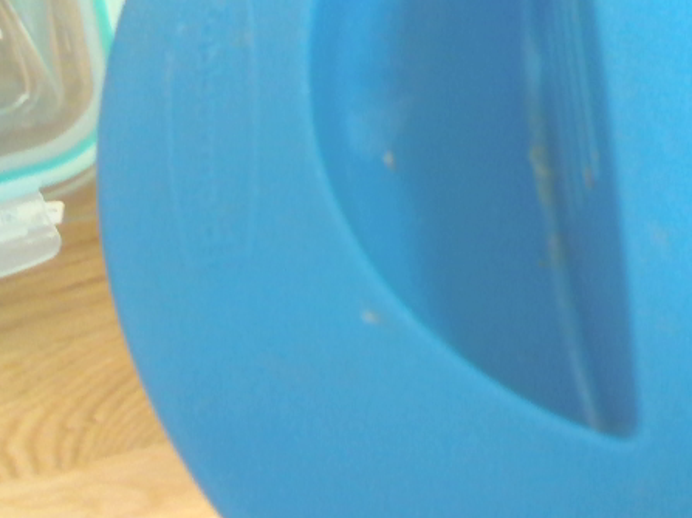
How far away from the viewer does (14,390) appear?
1.229 feet

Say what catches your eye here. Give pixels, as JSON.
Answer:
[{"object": "blue lid", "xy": [488, 293]}]

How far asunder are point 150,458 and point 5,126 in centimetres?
13.5

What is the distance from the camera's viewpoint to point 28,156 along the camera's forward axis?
331 mm

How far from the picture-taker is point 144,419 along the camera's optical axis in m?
0.37

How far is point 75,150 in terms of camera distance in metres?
0.33

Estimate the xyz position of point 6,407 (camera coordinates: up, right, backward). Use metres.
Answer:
(-0.059, -0.133, -0.373)

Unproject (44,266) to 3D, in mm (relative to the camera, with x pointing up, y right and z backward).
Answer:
(-3, -124, -392)

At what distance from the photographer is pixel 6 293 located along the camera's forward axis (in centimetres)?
38.9

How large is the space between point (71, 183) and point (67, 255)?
0.06 metres

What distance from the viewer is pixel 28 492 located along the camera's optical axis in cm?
36.1

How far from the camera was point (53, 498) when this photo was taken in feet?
1.18

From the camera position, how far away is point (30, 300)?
15.24 inches
